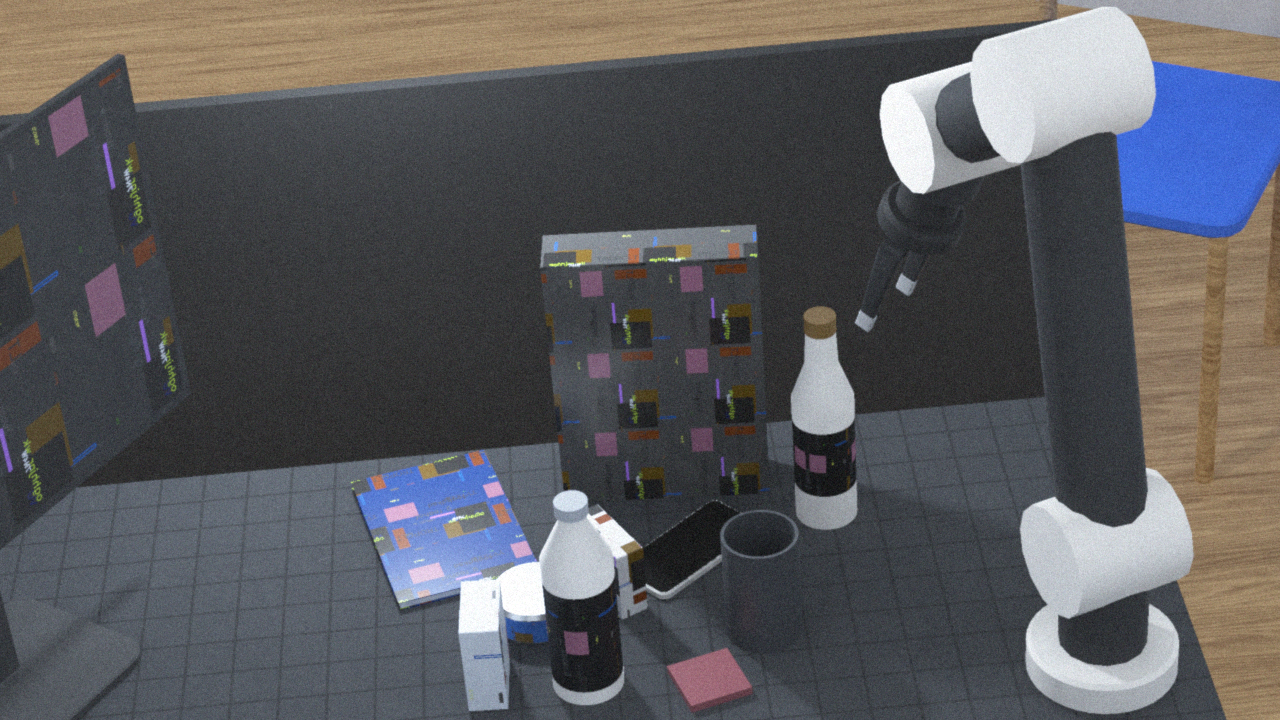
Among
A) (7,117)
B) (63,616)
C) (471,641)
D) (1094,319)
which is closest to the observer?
(1094,319)

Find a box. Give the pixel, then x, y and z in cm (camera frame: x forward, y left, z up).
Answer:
(657,362), at (264.9, -1.7, -0.2)

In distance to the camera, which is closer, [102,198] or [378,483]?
[102,198]

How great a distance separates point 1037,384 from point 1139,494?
843 mm

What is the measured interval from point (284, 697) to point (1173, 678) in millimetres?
805

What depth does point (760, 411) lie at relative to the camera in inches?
105.55

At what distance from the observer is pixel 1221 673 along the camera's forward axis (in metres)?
3.76

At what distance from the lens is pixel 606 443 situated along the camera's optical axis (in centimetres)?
270.5

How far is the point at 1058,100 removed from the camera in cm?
219.3

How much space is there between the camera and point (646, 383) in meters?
2.66

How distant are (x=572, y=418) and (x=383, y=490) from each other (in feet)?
0.72

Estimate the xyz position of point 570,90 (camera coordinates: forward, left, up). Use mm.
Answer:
(2945, 74, 287)

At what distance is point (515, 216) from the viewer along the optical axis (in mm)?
3030

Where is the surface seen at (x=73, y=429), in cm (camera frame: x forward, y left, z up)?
(254.4, 52.1, -6.4)

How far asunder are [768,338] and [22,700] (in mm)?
993

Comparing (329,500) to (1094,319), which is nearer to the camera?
(1094,319)

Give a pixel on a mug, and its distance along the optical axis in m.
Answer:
[761,581], 2.494 m

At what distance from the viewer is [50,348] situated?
8.159 feet

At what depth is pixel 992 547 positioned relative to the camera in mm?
2647
